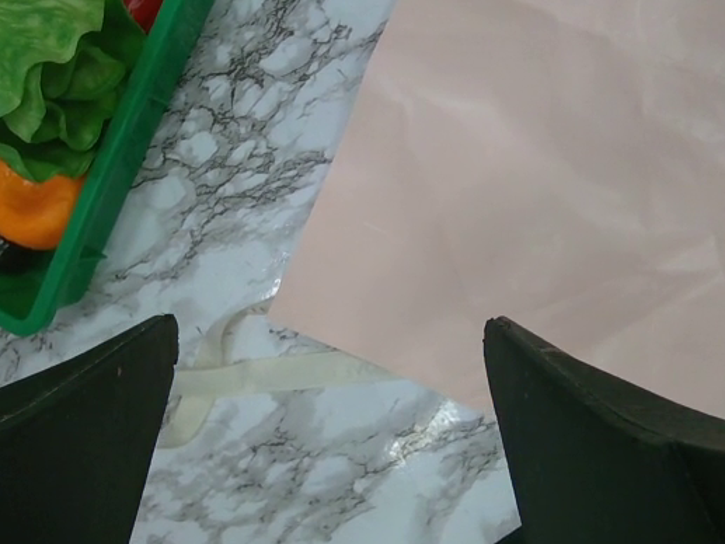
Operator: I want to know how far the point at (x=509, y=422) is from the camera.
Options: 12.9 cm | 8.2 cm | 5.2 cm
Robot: 12.9 cm
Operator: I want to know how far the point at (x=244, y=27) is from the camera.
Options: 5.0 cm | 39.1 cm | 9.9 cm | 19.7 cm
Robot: 39.1 cm
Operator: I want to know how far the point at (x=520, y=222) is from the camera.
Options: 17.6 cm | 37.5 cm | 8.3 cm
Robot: 37.5 cm
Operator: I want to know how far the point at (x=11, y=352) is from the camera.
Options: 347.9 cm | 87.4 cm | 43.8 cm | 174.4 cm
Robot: 43.8 cm
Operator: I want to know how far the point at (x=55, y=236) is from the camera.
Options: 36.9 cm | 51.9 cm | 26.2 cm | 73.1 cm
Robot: 36.9 cm
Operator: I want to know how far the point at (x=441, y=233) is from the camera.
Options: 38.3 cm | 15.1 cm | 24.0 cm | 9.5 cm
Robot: 38.3 cm
